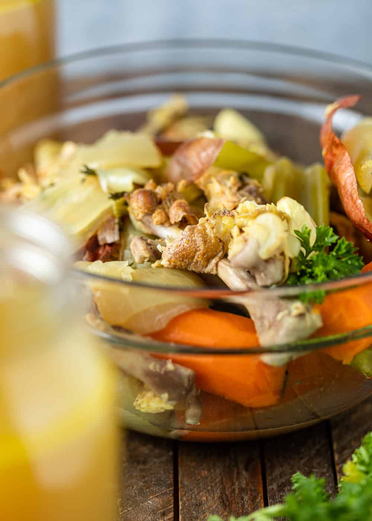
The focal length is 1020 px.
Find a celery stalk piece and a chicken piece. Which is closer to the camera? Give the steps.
Celery stalk piece: at (116, 153), depth ≈ 55.2 cm
Chicken piece: at (271, 310), depth ≈ 43.9 cm
Comparison: 43.9 < 55.2
Closer: chicken piece
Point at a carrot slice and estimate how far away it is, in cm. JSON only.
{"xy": [224, 367], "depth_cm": 45.7}
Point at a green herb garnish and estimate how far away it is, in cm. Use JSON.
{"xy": [323, 261], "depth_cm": 45.9}
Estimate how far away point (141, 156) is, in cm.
55.5
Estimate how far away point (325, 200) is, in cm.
53.4
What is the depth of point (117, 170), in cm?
54.3
